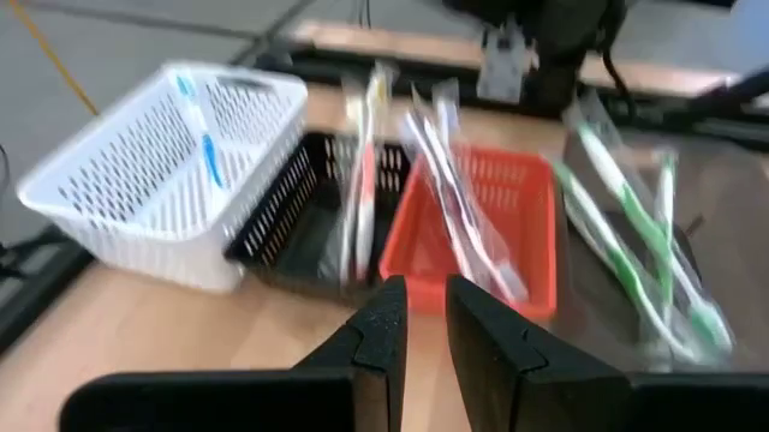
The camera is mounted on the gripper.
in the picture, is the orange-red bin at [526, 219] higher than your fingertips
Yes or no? Yes.
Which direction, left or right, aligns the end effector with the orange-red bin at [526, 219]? right
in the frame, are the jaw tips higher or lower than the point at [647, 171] Lower.
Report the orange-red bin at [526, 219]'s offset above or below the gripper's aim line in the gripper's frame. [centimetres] down: 6.1
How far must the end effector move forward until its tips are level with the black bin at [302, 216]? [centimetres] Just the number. 23.6
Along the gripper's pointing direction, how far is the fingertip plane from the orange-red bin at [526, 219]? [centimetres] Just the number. 22.8
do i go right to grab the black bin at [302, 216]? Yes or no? No.
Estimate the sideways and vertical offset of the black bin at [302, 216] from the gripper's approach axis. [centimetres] left: 8.8, down: 6.3
